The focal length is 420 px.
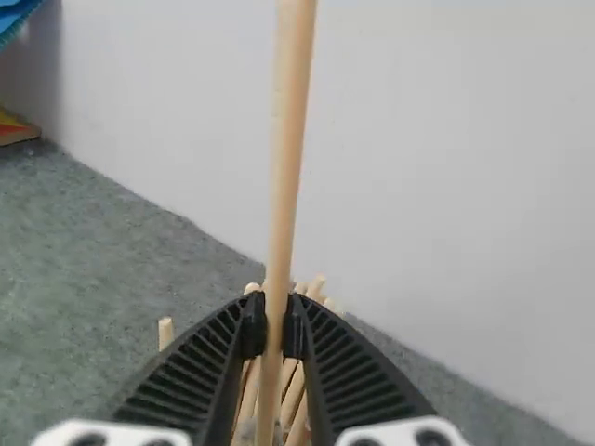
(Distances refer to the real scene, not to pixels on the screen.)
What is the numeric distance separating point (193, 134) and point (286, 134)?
1.241 ft

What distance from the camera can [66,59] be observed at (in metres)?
0.48

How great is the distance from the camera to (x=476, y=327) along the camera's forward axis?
404mm

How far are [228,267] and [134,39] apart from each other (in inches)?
9.91

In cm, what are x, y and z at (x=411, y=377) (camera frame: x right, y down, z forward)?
(9.8, 14.5, 39.5)

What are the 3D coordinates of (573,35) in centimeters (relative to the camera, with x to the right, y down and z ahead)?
(17.9, -12.6, 28.1)

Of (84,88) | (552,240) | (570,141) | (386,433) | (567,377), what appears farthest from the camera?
(84,88)

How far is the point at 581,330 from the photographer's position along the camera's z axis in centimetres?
36.3

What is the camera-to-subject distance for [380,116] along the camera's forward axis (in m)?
0.36

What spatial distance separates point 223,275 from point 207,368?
1.127 feet

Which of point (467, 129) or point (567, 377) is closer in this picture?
point (467, 129)

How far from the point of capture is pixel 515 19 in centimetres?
29.1

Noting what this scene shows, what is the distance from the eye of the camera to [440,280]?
0.40 meters

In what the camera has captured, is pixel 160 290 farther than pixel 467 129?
Yes

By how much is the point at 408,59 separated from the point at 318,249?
20.4 centimetres

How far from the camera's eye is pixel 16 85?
52.4 centimetres

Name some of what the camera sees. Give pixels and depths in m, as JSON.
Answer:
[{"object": "white wall", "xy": [465, 185], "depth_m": 0.351}]

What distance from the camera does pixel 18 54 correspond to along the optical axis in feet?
1.64
